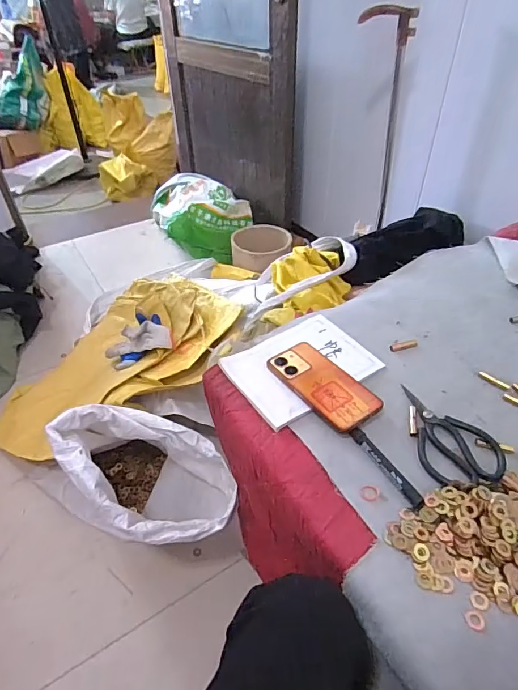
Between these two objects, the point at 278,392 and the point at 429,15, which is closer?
the point at 278,392

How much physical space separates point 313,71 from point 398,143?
1.244 ft

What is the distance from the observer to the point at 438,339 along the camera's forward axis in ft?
2.202

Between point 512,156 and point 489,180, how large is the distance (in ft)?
0.221

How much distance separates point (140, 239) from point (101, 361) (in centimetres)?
71.7

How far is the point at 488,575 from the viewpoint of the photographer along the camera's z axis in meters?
0.418

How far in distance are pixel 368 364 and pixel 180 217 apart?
105.8cm

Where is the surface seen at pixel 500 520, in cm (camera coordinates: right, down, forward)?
(25.3, 18.5, 44.6)

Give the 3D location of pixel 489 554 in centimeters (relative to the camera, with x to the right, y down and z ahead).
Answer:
(23.3, 21.2, 42.9)

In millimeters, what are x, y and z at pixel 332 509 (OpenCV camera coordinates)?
(83, 183, 475)

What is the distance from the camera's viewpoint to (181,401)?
1.059 m

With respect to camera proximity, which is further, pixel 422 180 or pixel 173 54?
pixel 173 54

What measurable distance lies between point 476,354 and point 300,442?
325 millimetres

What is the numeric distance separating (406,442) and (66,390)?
3.181 feet

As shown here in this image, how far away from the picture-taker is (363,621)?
425mm

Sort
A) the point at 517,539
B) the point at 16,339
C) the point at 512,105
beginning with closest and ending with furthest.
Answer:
the point at 517,539 < the point at 512,105 < the point at 16,339

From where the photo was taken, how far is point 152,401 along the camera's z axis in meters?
1.009

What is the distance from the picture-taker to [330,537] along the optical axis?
1.491ft

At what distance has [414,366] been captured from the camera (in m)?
0.632

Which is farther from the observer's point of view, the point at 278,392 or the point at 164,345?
the point at 164,345

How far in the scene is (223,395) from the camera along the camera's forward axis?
23.76 inches

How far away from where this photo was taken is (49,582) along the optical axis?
2.725 feet

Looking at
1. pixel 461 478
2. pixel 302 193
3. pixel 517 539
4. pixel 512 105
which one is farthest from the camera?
pixel 302 193
